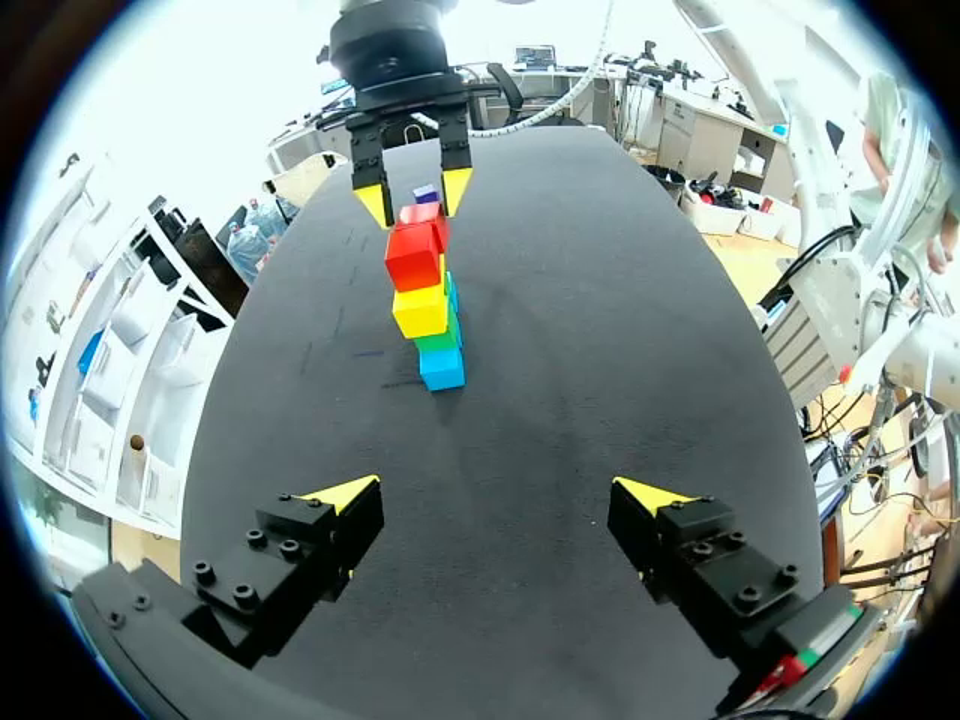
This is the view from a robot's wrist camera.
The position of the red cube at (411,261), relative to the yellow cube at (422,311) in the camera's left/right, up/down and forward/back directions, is 0.5 cm left, 2.9 cm up and 1.4 cm back.
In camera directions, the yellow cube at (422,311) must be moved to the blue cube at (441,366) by 0.6 cm right, 3.6 cm down and 4.3 cm forward.
